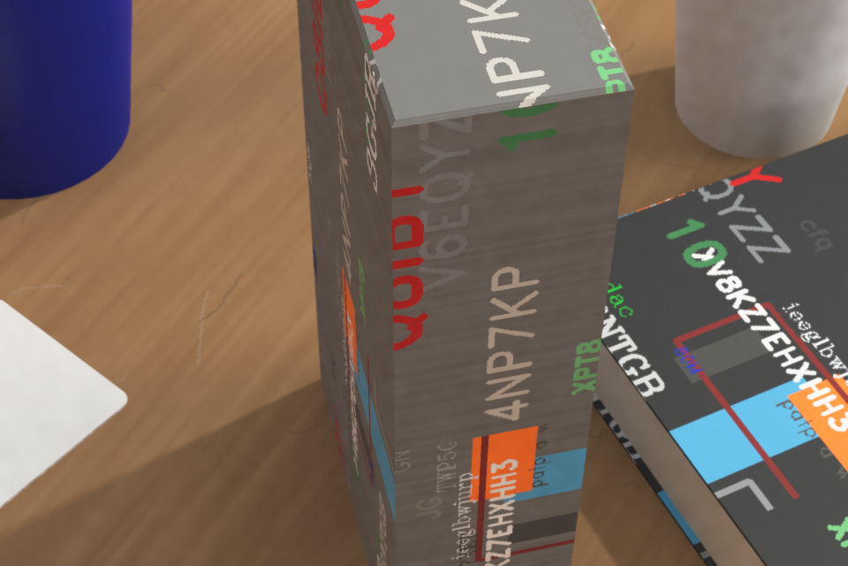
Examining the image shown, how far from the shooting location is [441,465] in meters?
0.32

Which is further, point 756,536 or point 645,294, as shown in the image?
point 645,294

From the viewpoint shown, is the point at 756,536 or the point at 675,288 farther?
the point at 675,288

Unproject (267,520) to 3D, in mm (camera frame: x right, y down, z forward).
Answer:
(-38, 58, 406)

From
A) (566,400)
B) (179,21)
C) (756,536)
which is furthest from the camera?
(179,21)

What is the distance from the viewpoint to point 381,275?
289 millimetres

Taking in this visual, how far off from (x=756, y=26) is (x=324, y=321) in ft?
0.48

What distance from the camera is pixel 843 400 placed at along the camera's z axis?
0.40m

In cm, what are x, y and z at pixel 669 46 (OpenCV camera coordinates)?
(7.7, -7.4, 52.5)

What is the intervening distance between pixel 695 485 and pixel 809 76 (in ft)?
0.44

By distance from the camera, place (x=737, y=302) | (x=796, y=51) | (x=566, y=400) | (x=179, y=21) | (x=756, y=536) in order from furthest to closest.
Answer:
(x=179, y=21)
(x=796, y=51)
(x=737, y=302)
(x=756, y=536)
(x=566, y=400)

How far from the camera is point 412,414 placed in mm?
305

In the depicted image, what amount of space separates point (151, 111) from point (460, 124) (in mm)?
265

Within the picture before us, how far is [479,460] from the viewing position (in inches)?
12.64

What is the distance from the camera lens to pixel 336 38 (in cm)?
29.3

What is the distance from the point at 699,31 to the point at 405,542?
0.640ft

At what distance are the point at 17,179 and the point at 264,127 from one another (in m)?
0.07

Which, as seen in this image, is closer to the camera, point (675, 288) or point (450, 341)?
point (450, 341)

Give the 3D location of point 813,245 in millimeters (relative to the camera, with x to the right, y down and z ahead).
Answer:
(101, -10, 432)

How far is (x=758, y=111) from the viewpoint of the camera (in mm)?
475

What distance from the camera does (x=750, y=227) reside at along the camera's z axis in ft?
1.43

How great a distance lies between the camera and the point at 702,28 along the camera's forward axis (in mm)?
463
